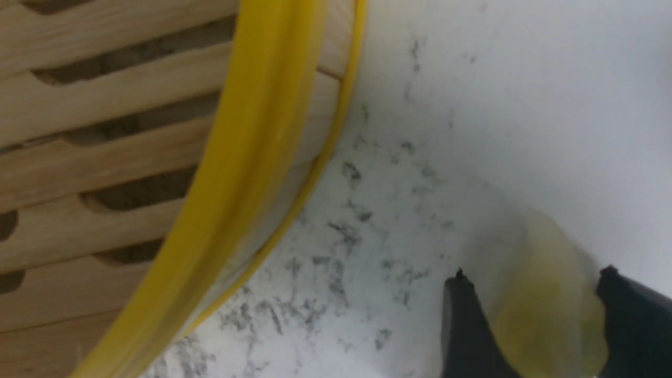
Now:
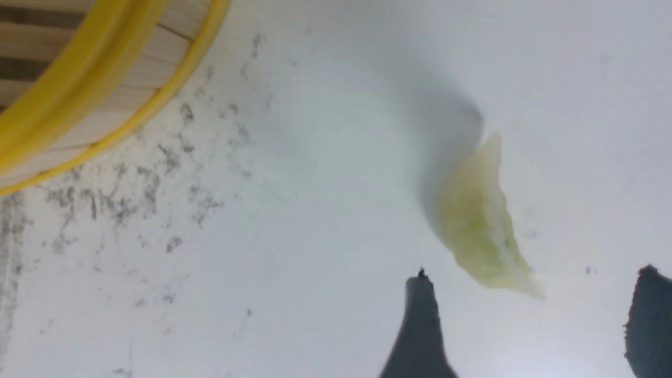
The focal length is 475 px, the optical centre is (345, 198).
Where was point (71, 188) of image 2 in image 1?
[244, 305]
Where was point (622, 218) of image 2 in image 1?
out of view
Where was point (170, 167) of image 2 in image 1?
[350, 245]
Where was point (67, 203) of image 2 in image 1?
[245, 324]
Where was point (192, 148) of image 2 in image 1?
[369, 214]
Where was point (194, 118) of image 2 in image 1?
[361, 176]
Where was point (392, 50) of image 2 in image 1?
out of view
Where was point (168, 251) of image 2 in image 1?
[378, 348]
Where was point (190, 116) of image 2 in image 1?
[356, 176]
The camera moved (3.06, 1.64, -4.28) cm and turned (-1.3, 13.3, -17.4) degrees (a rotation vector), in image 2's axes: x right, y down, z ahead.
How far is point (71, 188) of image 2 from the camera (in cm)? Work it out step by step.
Match in image 1: (244, 305)
Lens distortion: small
Corrected for the turn = (244, 305) rotated by (1.3, -13.3, 17.4) degrees = (94, 247)
Shift in y = 247 - 188 = 59 px
Pixels from centre = 247 - 198 = 49 px
Depth = (focal length * move down - pixels from centre * move ahead) / shift = (475 * 1.64 - 49 * (-4.28)) / 59 = (779 - (-209.72)) / 59 = 988.72 / 59 = 16.8 cm
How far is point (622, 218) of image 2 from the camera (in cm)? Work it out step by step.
Match in image 1: out of view, so can't triangulate
Estimated depth ~ 18.0 cm
